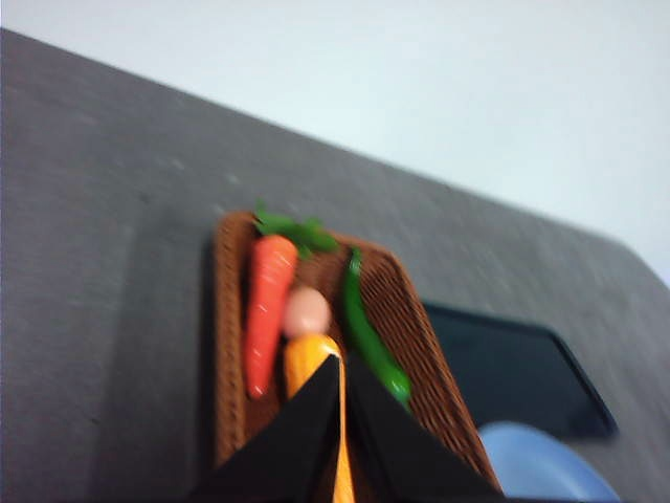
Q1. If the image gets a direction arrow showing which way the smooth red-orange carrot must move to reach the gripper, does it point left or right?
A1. right

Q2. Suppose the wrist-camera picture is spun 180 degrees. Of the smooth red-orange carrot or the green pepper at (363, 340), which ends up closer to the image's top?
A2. the green pepper

